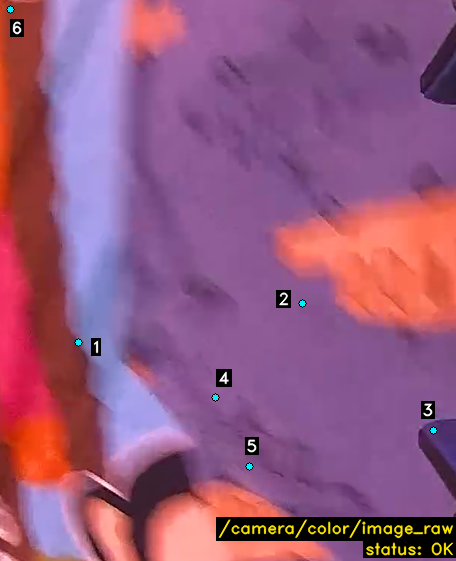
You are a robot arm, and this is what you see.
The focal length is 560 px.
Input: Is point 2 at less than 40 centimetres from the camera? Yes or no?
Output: yes
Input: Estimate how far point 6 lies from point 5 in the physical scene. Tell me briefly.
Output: A string stretched from point 5 to point 6 would measure 32.6 centimetres.
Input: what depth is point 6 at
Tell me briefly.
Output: The camera sees point 6 at a depth of 33.6 centimetres.
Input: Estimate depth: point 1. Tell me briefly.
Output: The z-distance from the camera to point 1 is 32.6 centimetres.
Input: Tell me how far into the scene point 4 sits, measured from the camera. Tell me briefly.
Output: The z-distance from the camera to point 4 is 24.9 centimetres.
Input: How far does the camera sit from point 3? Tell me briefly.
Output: The range from the camera to point 3 is 12.7 centimetres.
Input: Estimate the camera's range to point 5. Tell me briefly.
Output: The distance between the lens and point 5 is 24.3 centimetres.
